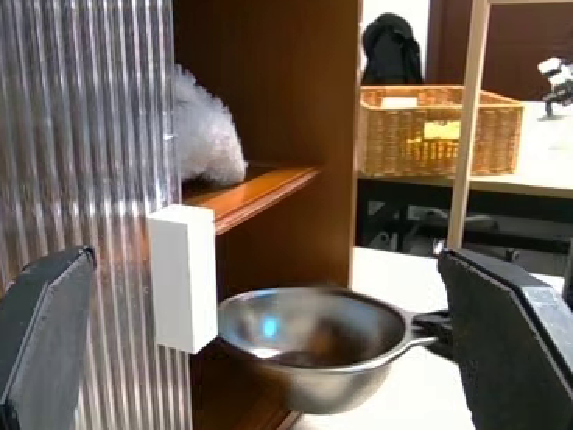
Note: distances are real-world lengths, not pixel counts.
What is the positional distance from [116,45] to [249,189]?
18.6cm

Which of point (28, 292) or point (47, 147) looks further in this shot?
point (47, 147)

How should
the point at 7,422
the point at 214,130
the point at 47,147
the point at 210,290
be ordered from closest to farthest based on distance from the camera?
the point at 7,422
the point at 47,147
the point at 210,290
the point at 214,130

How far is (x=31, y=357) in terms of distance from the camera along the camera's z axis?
7.3 cm

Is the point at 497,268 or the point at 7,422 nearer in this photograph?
the point at 7,422

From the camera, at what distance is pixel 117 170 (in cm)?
23.8

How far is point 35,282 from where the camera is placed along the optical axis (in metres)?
0.086

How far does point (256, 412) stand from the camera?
1.366 feet

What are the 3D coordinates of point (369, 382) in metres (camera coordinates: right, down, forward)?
(0.047, 0.097, 0.355)

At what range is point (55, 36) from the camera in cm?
20.3

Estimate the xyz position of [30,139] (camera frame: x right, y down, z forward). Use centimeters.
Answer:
(-8.4, -2.5, 19.7)

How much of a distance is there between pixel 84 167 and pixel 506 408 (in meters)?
0.176

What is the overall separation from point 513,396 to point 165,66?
0.685ft

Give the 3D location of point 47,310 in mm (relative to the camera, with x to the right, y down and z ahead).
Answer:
(-32, 13, 81)

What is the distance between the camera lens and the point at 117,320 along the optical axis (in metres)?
0.247

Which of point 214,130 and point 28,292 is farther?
point 214,130

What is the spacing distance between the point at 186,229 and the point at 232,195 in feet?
0.451

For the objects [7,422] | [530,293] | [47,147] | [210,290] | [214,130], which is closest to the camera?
[7,422]

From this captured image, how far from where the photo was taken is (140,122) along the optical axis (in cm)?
24.8

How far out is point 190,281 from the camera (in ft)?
0.839

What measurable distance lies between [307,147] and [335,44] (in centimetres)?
7.7

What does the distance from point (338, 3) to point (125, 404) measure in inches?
12.32

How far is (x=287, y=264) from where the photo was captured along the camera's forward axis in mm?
504
